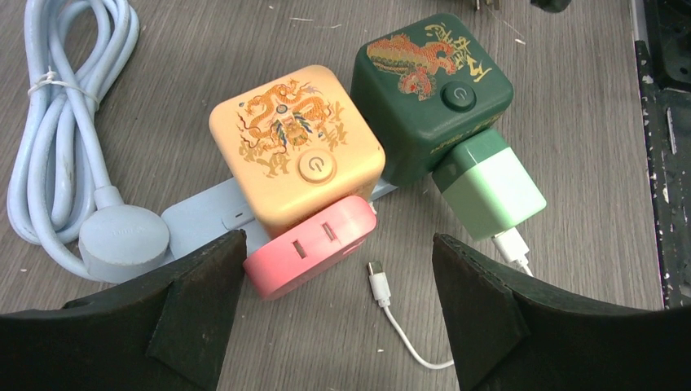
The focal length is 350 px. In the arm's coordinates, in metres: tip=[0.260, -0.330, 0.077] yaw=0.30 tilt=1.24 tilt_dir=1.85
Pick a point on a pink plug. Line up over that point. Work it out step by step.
Pink plug: at (314, 244)
Spot straight below the gripper: (339, 239)
Offset right in the picture ≈ -0.011 m
Offset up in the picture ≈ -0.007 m
Picture right, in the arm's axes = (cos(yaw), sin(yaw)) = (cos(0.30), sin(0.30)) = (0.955, 0.296)
Picture up, in the arm's axes = (-sin(yaw), cos(yaw)) = (-0.296, 0.955)
Move = offset right · picture right + offset up · picture up = -0.011 · (0.955, 0.296) + (-0.007) · (-0.296, 0.955) = (-0.008, -0.010) m
Target = tip + move = (0.260, -0.330) + (-0.008, -0.010) = (0.252, -0.340) m
Length of the move = √((-0.008)² + (-0.010)²) = 0.013 m
Lined up before moving (within 0.02 m)? 0.013 < 0.02, so yes
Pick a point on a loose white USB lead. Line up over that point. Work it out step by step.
Loose white USB lead: at (379, 285)
Spot straight below the gripper: (339, 239)
Offset right in the picture ≈ 0.025 m
Offset up in the picture ≈ -0.012 m
Picture right, in the arm's axes = (cos(yaw), sin(yaw)) = (cos(0.30), sin(0.30)) = (0.955, 0.296)
Picture up, in the arm's axes = (-sin(yaw), cos(yaw)) = (-0.296, 0.955)
Move = offset right · picture right + offset up · picture up = 0.025 · (0.955, 0.296) + (-0.012) · (-0.296, 0.955) = (0.027, -0.004) m
Target = tip + move = (0.260, -0.330) + (0.027, -0.004) = (0.287, -0.334) m
Length of the move = √(0.027² + (-0.004)²) = 0.027 m
Lined up before moving (within 0.02 m)? 0.027 ≥ 0.02, so no
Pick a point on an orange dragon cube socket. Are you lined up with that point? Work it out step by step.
Orange dragon cube socket: at (297, 147)
Spot straight below the gripper: (339, 239)
Offset right in the picture ≈ -0.017 m
Offset up in the picture ≈ 0.030 m
Picture right, in the arm's axes = (cos(yaw), sin(yaw)) = (cos(0.30), sin(0.30)) = (0.955, 0.296)
Picture up, in the arm's axes = (-sin(yaw), cos(yaw)) = (-0.296, 0.955)
Move = offset right · picture right + offset up · picture up = -0.017 · (0.955, 0.296) + 0.030 · (-0.296, 0.955) = (-0.025, 0.024) m
Target = tip + move = (0.260, -0.330) + (-0.025, 0.024) = (0.235, -0.306) m
Length of the move = √((-0.025)² + 0.024²) = 0.035 m
Lined up (within 0.02 m)? 0.035 ≥ 0.02, so no
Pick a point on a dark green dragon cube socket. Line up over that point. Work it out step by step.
Dark green dragon cube socket: at (428, 85)
Spot straight below the gripper: (339, 239)
Offset right in the picture ≈ 0.037 m
Offset up in the picture ≈ 0.062 m
Picture right, in the arm's axes = (cos(yaw), sin(yaw)) = (cos(0.30), sin(0.30)) = (0.955, 0.296)
Picture up, in the arm's axes = (-sin(yaw), cos(yaw)) = (-0.296, 0.955)
Move = offset right · picture right + offset up · picture up = 0.037 · (0.955, 0.296) + 0.062 · (-0.296, 0.955) = (0.017, 0.070) m
Target = tip + move = (0.260, -0.330) + (0.017, 0.070) = (0.277, -0.260) m
Length of the move = √(0.017² + 0.070²) = 0.072 m
Lined up before moving (within 0.02 m)? 0.072 ≥ 0.02, so no
